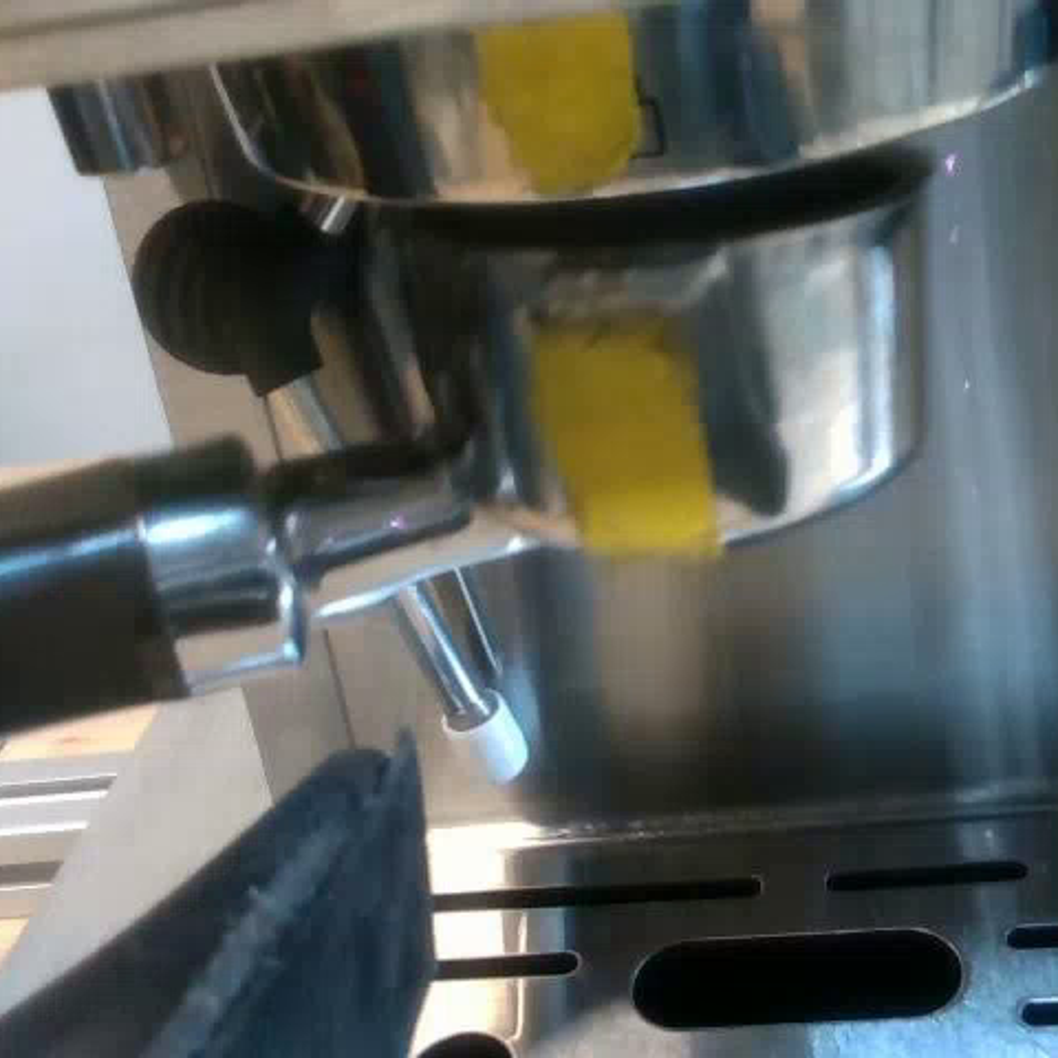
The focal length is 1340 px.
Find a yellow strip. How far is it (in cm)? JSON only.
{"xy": [622, 452], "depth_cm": 14.2}
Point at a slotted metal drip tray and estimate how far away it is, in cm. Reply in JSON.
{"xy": [810, 970], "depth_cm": 23.0}
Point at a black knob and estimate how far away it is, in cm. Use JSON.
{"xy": [214, 287], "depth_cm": 20.3}
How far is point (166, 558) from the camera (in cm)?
14.0
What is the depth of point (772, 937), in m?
0.235
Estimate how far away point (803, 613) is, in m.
0.245
